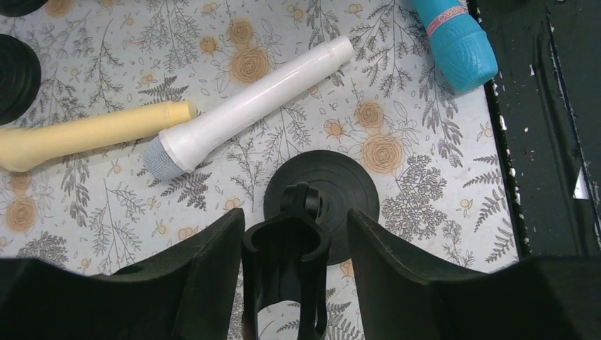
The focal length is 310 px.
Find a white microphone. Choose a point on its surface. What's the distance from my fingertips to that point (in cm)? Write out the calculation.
Where the fingertips would meet: pixel (297, 211), depth ≈ 14.9 cm
White microphone: pixel (176, 151), depth ≈ 28.5 cm
Forward = object depth − fingertip depth = 28.5 − 14.9 = 13.6 cm
Right of the fingertips ≈ -11.6 cm
Down from the fingertips ≈ -3.9 cm
Straight-line distance = √(forward² + right² + down²) = √(13.6² + (-11.6)² + (-3.9)²) = 18.3 cm
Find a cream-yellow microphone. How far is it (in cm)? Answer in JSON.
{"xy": [32, 145], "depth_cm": 31.3}
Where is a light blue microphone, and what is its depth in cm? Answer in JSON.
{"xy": [462, 49], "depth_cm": 26.5}
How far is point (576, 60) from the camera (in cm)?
28.7
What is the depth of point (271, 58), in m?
0.33
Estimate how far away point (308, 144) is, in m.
0.32
